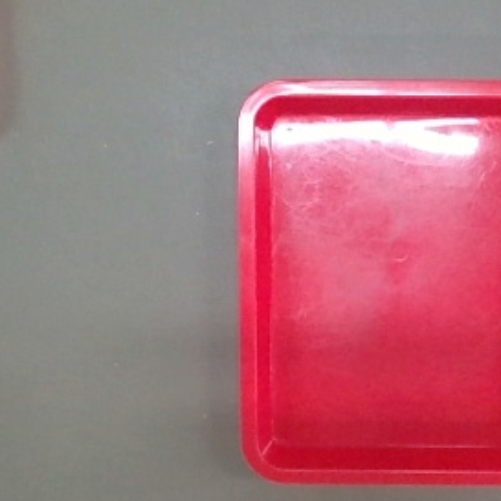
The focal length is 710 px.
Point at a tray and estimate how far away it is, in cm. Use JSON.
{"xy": [402, 206], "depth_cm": 59.9}
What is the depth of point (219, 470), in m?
0.63
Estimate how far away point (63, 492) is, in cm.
63.9
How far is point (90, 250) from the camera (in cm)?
60.9
